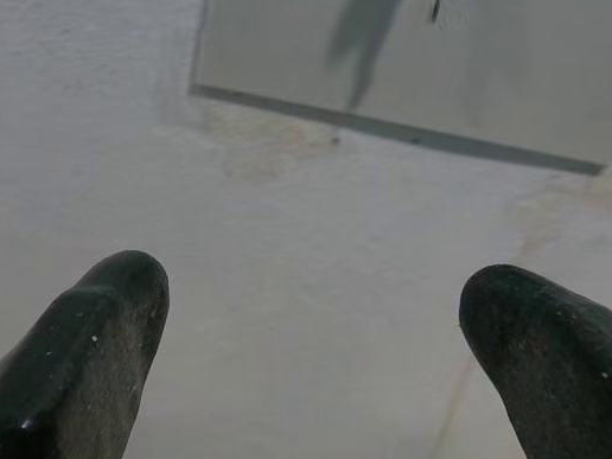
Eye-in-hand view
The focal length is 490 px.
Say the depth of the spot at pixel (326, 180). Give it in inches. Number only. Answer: 13.0
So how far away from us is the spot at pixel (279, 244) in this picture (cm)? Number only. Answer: 34.6
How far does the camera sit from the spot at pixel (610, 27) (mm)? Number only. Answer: 325
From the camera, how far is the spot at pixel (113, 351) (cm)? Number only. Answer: 7.1
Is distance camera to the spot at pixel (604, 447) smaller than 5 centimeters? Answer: No
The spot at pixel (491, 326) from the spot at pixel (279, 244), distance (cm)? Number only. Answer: 25.8
